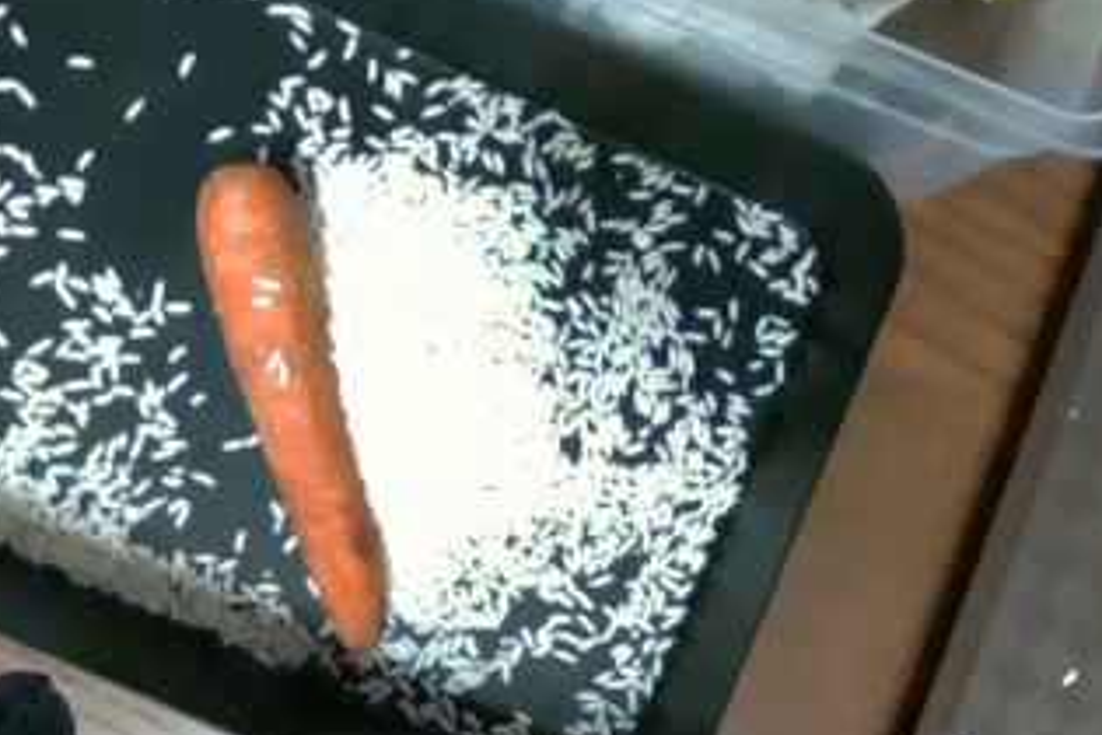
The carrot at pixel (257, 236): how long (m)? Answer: Best guess, 0.128 m.
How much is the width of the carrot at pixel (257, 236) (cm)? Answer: Maybe 2.2 cm.
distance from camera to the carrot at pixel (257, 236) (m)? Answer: 0.285 m.
